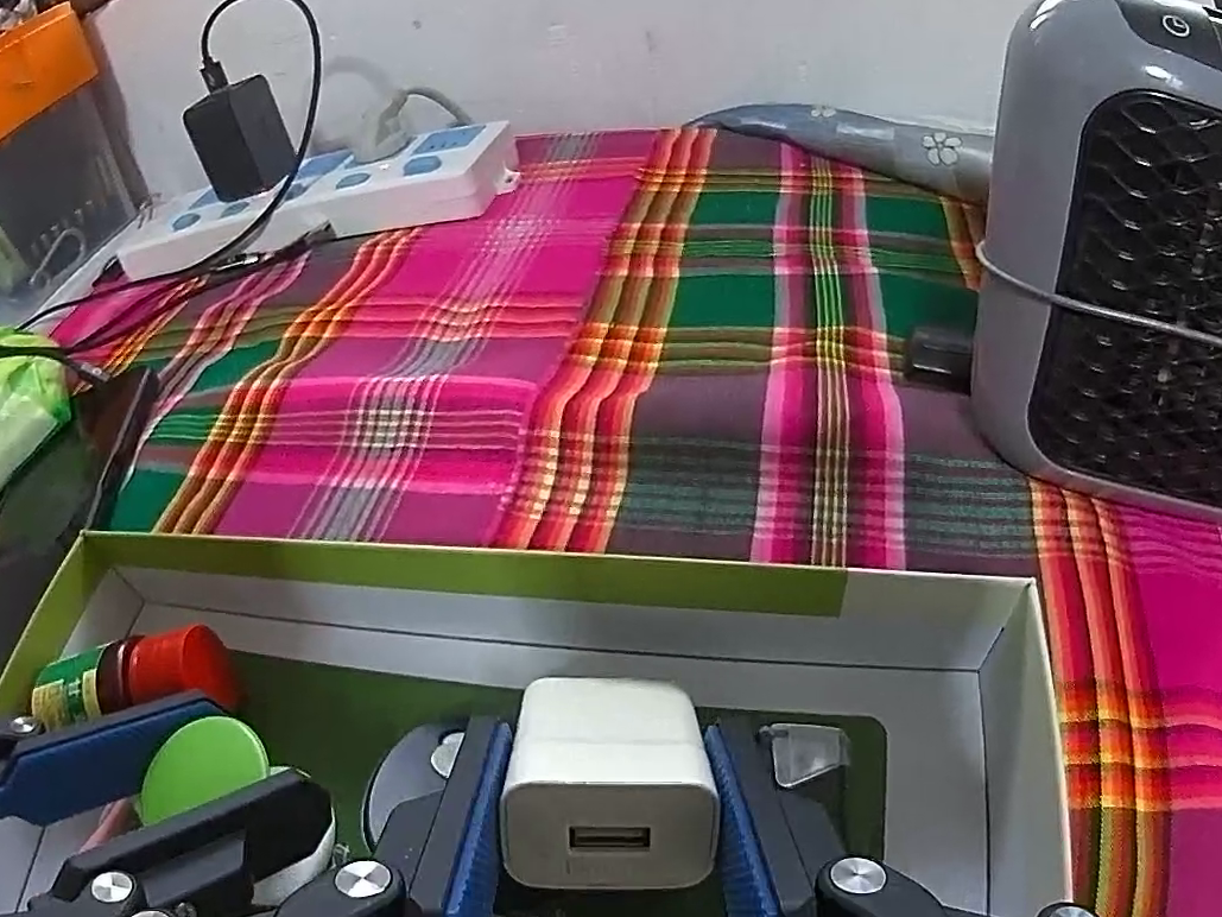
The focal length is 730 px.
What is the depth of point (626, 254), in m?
0.274
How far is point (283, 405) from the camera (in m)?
0.236
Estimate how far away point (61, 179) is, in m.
0.395
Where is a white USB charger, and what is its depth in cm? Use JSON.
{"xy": [606, 802], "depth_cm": 10.1}
